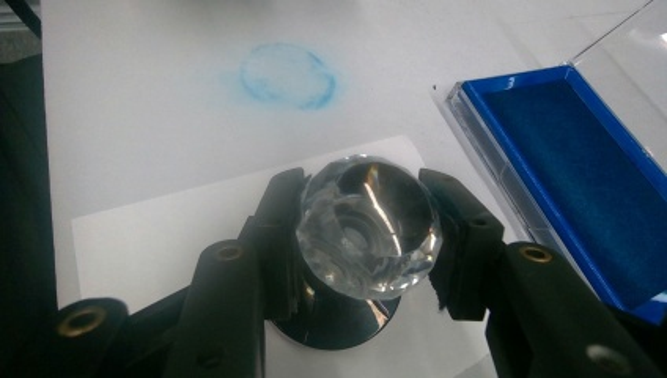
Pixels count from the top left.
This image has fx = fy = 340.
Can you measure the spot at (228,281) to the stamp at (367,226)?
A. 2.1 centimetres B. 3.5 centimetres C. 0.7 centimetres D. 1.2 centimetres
B. 3.5 centimetres
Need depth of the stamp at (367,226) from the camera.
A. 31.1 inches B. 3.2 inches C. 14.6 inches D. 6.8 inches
B. 3.2 inches
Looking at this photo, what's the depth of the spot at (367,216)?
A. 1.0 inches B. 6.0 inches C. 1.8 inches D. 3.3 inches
D. 3.3 inches
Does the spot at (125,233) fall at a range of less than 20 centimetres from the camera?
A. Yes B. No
A. Yes
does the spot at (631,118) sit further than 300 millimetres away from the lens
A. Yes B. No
B. No
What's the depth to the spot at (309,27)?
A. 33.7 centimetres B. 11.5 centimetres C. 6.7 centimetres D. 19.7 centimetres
D. 19.7 centimetres
